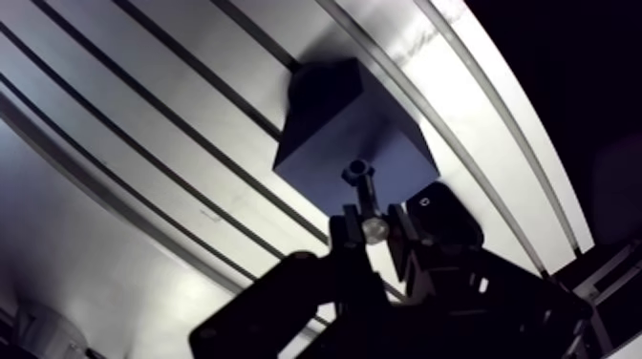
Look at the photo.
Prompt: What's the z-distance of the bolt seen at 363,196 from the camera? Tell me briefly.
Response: 0.19 m or so.

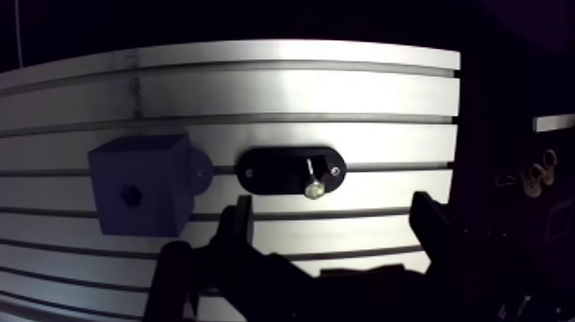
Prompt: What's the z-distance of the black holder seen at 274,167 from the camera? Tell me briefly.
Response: 0.30 m or so.

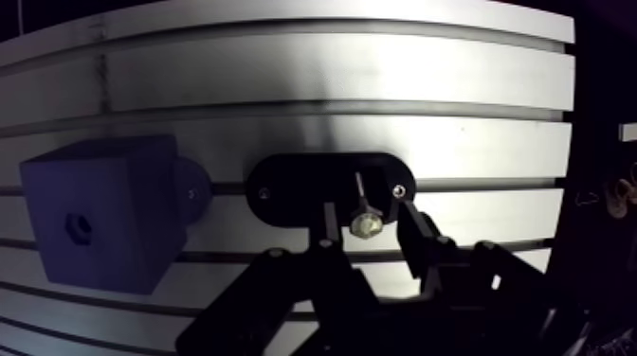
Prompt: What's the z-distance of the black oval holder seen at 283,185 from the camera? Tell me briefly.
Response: 0.22 m or so.

